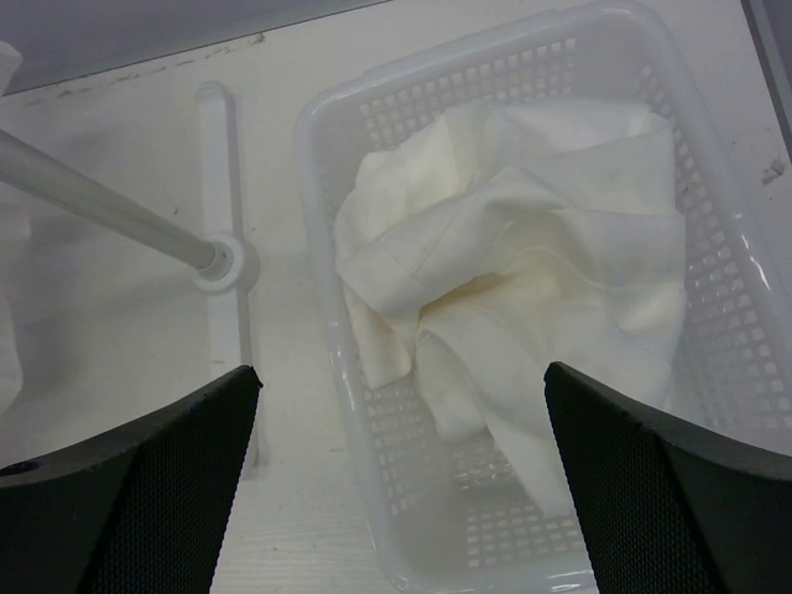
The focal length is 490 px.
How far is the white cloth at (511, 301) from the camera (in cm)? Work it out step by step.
Physical span ≈ 22.5 cm
Opposite edges: (503, 107), (520, 479)
Span in pixels = √((520 − 503)² + (479 − 107)²) = 372 px
Depth = focal length × physical span / span in pixels = 490 × 22.5 / 372 = 29.6 cm
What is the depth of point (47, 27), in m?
0.498
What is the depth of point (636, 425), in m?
0.092
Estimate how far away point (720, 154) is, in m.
0.293
